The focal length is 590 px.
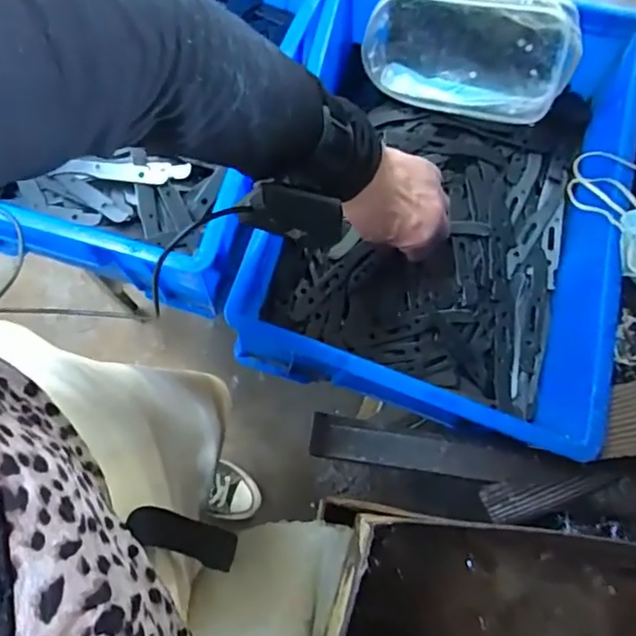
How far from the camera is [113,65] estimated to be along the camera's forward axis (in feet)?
0.688

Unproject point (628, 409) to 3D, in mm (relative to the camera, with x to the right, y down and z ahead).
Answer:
(227, 67, 444)

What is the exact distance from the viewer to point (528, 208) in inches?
23.63

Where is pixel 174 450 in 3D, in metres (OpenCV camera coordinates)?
(-0.111, 0.102, 0.461)

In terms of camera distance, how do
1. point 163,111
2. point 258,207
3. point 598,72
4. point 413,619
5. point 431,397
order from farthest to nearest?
point 598,72
point 413,619
point 431,397
point 258,207
point 163,111

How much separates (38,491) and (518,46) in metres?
0.552

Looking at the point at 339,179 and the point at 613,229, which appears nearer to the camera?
the point at 339,179

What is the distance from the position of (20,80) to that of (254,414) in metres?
1.067

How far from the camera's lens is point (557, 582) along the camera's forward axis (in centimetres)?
53.2

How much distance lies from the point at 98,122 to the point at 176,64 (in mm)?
55

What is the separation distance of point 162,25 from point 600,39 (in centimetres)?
51.0

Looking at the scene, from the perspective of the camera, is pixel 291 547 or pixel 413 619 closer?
pixel 291 547

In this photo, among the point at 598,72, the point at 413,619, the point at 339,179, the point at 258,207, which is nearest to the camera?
the point at 258,207

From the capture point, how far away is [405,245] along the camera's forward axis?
492mm

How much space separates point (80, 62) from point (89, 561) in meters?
0.161

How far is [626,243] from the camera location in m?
0.479

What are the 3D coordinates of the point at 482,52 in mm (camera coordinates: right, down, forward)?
(160, -258, 573)

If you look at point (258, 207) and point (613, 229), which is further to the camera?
point (613, 229)

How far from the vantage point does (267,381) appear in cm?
122.7

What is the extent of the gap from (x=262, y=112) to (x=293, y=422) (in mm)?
931

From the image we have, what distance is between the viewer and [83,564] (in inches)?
7.09

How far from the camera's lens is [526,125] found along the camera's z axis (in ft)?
1.970

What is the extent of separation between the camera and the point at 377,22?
0.586 meters
